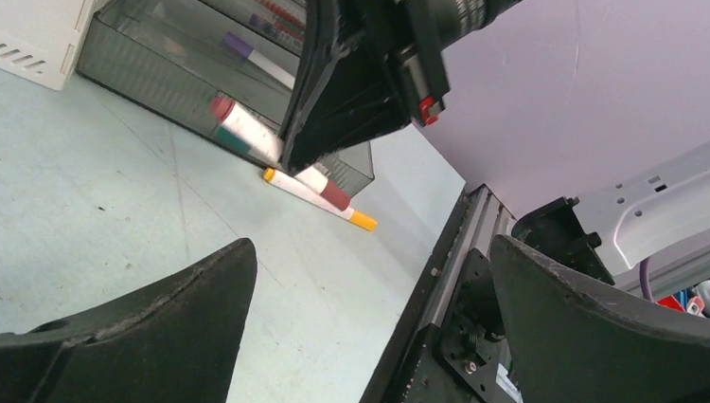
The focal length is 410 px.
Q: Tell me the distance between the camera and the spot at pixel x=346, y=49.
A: 7.6 in.
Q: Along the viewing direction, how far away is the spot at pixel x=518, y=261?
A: 4.7 in.
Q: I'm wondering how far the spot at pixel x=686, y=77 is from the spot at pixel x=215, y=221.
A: 24.6 in.
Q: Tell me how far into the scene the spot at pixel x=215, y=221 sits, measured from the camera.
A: 11.8 in.
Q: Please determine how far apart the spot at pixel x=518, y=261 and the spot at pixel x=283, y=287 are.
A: 8.5 in.
